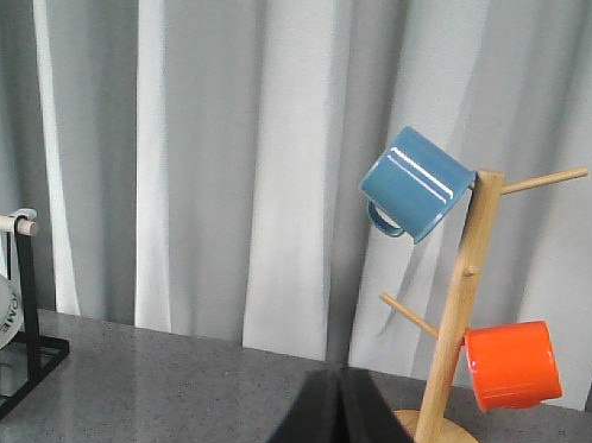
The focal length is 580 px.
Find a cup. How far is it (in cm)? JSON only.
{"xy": [415, 183], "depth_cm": 44.2}
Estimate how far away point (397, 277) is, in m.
0.65
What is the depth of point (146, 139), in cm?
61.4
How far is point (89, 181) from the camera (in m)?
0.67
